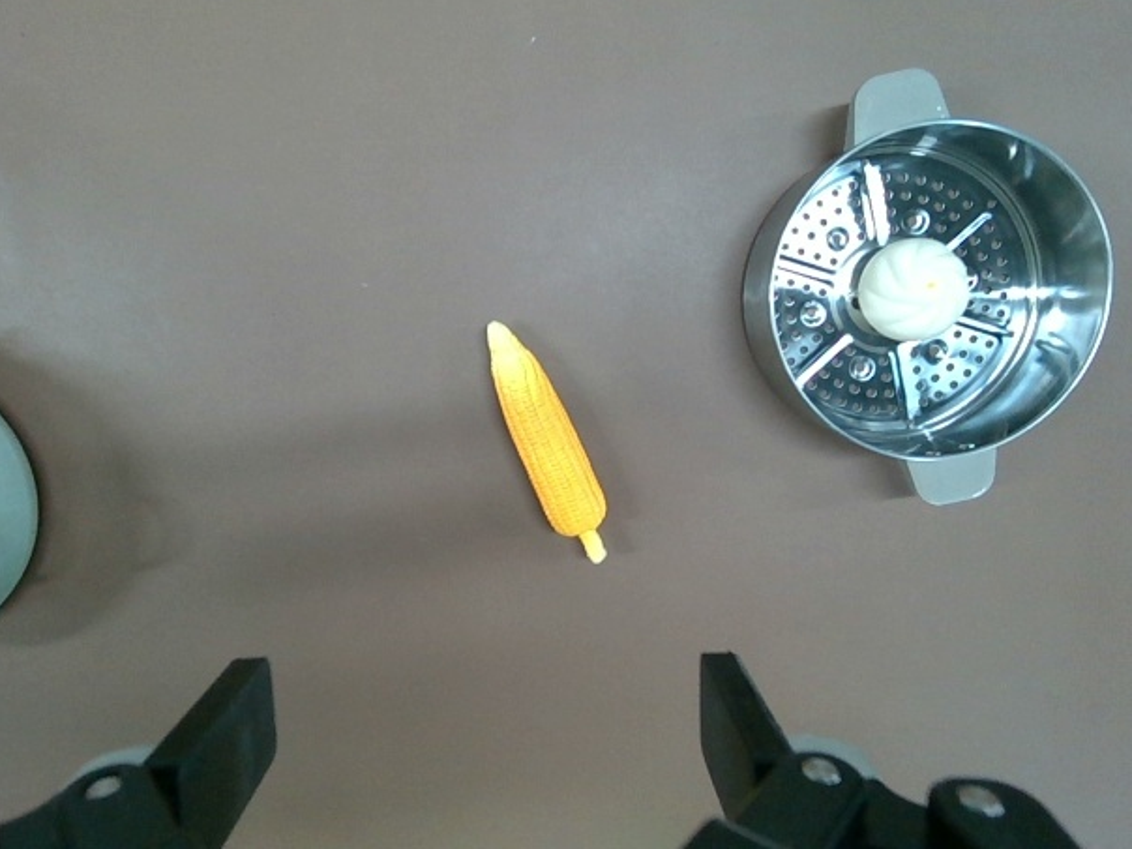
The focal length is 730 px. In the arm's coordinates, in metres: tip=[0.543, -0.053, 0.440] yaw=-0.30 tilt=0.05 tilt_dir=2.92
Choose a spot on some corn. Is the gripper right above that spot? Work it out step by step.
Corn: pixel (546, 441)
Spot straight below the gripper: (546, 416)
Gap right in the image ≈ 0.001 m
Gap up in the image ≈ -0.020 m
Image right, in the arm's axes = (cos(yaw), sin(yaw)) = (cos(-0.30), sin(-0.30)) = (0.955, -0.296)
Image up, in the arm's axes = (-sin(yaw), cos(yaw)) = (0.296, 0.955)
Move = gap right × image right + gap up × image up = 0.001 × (0.955, -0.296) + (-0.020) × (0.296, 0.955) = (-0.005, -0.019) m
New position = tip + move = (0.543, -0.053) + (-0.005, -0.019) = (0.538, -0.072) m
Length of the move = √((-0.005)² + (-0.019)²) = 0.01965 m
Lined up (within 0.02 m)? 0.01965 < 0.02, so yes
